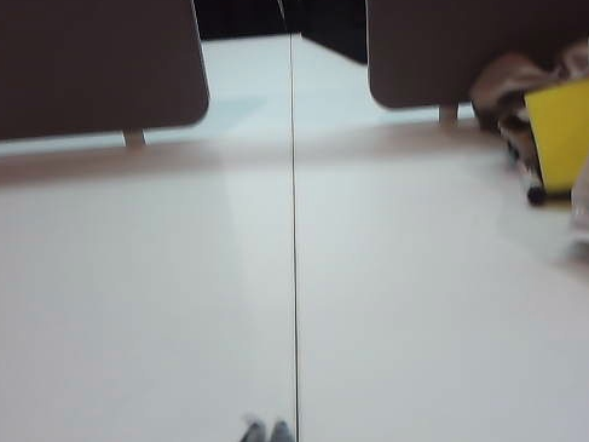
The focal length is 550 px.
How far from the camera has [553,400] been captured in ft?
0.963

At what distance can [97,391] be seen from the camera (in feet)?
1.095

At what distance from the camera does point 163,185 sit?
0.600 metres

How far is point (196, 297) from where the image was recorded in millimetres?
410

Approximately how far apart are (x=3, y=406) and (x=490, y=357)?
28.7 cm

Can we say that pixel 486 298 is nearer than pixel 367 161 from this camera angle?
Yes

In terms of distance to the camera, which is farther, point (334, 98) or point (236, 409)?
point (334, 98)

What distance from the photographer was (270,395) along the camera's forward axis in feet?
1.040

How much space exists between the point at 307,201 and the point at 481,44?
28.7 cm

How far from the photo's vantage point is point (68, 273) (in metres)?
0.458

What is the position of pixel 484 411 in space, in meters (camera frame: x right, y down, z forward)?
(0.102, 0.102, 0.293)

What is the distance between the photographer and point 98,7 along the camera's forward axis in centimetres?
60.3

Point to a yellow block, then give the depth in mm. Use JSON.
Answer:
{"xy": [570, 130], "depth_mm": 472}

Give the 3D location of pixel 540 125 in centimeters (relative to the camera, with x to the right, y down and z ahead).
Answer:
(22.1, -8.6, 48.5)

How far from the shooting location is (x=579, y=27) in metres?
0.593

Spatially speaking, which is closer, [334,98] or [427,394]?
[427,394]

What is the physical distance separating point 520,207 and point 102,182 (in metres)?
0.438

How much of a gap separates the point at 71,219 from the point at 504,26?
0.503m
